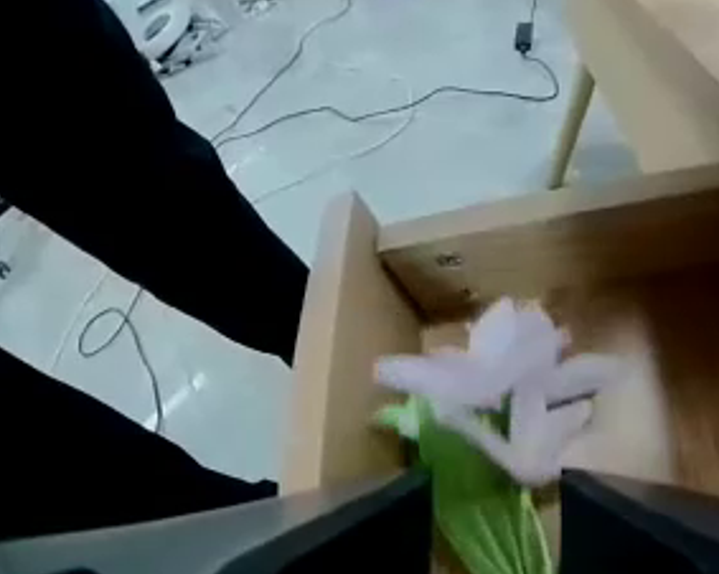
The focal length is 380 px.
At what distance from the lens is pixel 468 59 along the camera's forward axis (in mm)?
1035

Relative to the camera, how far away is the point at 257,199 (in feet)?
3.095

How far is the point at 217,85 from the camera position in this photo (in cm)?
147.9

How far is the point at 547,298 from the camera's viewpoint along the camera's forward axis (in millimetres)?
168

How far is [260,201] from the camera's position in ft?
3.065

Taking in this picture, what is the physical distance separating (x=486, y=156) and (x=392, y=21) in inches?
39.81

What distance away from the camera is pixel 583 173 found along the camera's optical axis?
675 millimetres

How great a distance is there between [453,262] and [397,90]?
1.033 metres

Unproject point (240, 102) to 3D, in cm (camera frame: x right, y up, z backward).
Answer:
(-43.8, 62.2, -130.0)

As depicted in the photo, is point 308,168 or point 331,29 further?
point 331,29

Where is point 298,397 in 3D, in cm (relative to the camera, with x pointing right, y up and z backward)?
(-2.1, -3.6, -13.1)

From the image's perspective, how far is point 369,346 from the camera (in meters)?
0.150

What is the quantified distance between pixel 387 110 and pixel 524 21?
27.55 inches

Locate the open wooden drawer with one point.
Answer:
[336, 361]

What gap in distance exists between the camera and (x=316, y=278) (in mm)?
155

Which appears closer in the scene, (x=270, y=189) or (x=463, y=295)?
(x=463, y=295)

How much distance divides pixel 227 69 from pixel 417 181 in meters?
1.247

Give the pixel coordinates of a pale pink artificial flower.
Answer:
(494, 382)

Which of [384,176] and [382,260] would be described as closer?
[382,260]
